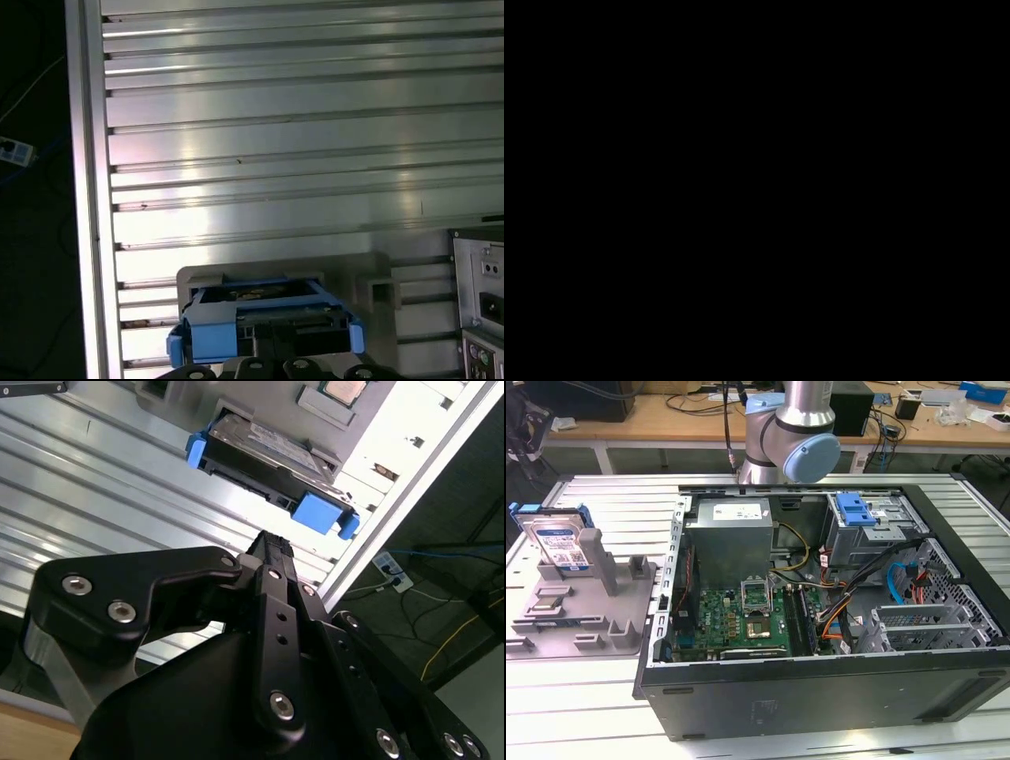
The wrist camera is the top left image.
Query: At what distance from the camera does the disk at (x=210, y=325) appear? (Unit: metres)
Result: 0.209 metres
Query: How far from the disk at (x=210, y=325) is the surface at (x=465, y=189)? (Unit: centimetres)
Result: 31.4 centimetres
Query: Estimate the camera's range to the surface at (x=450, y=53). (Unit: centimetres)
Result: 39.2 centimetres
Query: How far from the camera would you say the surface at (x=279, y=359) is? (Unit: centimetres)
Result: 13.0 centimetres
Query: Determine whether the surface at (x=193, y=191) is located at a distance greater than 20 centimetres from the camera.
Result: Yes
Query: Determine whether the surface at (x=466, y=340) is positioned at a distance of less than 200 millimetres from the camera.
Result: No
